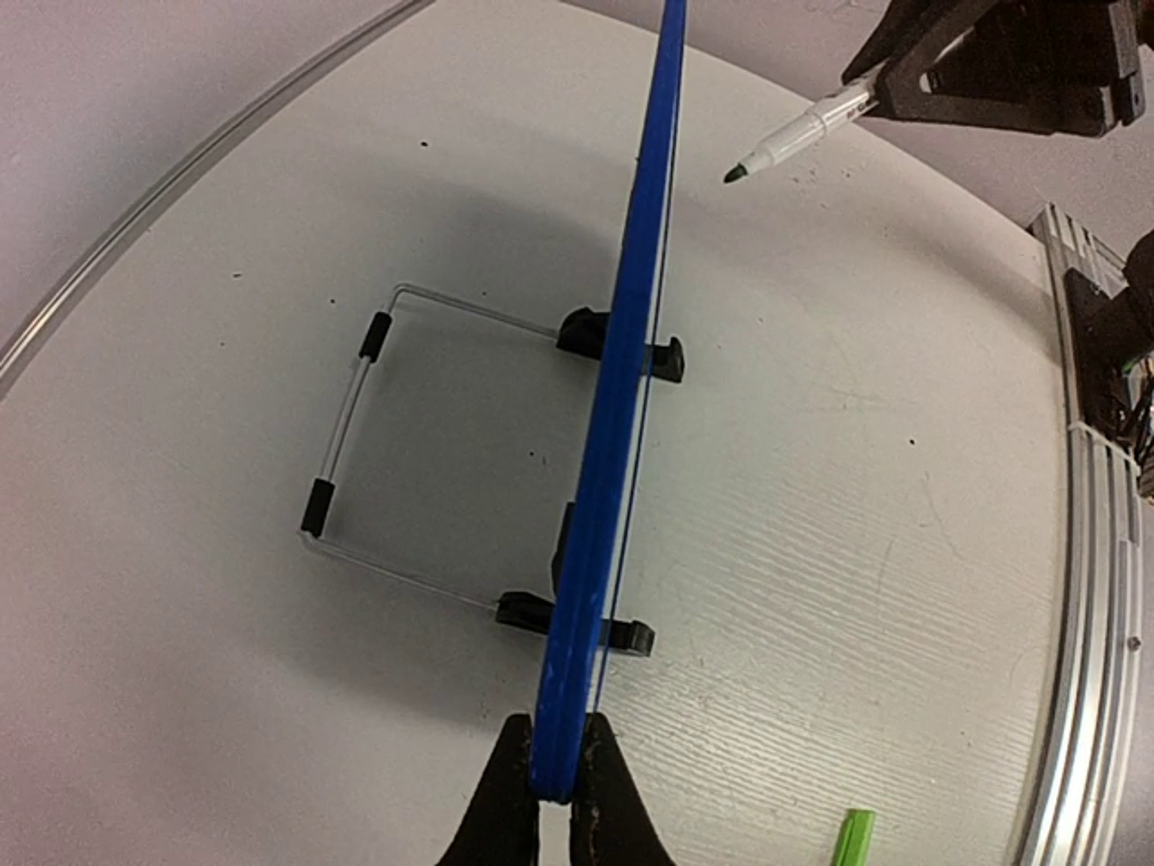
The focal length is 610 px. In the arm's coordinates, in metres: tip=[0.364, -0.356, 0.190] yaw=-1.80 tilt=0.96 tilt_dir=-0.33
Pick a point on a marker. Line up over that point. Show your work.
Marker: pixel (842, 107)
Going straight down, the gripper lands at: (563, 732)
Gap right in the picture: about 0.080 m
Gap up in the picture: about 0.154 m
Picture right, in the arm's axes = (cos(yaw), sin(yaw)) = (cos(-1.80), sin(-1.80)) = (-0.227, -0.974)
Picture up, in the arm's axes = (-sin(yaw), cos(yaw)) = (0.974, -0.227)
Move = gap right * picture right + gap up * picture up = 0.080 * (-0.227, -0.974) + 0.154 * (0.974, -0.227) = (0.132, -0.113) m
New position = tip + move = (0.364, -0.356) + (0.132, -0.113) = (0.496, -0.469) m
Distance to move = sqrt(0.132^2 + (-0.113)^2) = 0.174 m
Lined up to begin with (within 0.02 m)? 0.174 >= 0.02, so no
